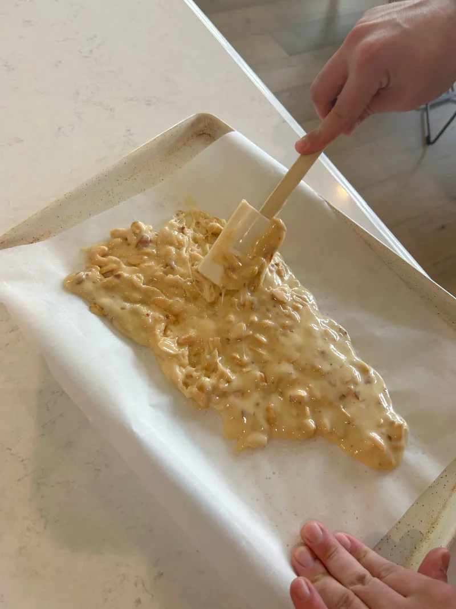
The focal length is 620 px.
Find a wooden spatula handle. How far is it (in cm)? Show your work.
Pixel: (288, 184)
Edges: (264, 216), (320, 150)
Apparent size = √((320 - 264)² + (216 - 150)²) = 87 px
Real size ≈ 7.5 cm
Depth = focal length · real size / apparent size = 620 · 7.5 / 87 = 53.4 cm
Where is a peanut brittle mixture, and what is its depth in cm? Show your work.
Pixel: (240, 341)
Edges: (94, 246), (403, 451)
Apparent size = √((403 - 94)² + (451 - 246)²) = 371 px
Real size ≈ 32.1 cm
Depth = focal length · real size / apparent size = 620 · 32.1 / 371 = 53.6 cm
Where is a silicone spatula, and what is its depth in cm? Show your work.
Pixel: (253, 220)
Edges: (203, 274), (321, 151)
Apparent size = √((321 - 203)² + (274 - 151)²) = 170 px
Real size ≈ 14.8 cm
Depth = focal length · real size / apparent size = 620 · 14.8 / 170 = 54.0 cm
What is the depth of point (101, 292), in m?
0.537
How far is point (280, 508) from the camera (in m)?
0.477
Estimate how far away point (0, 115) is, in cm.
65.7
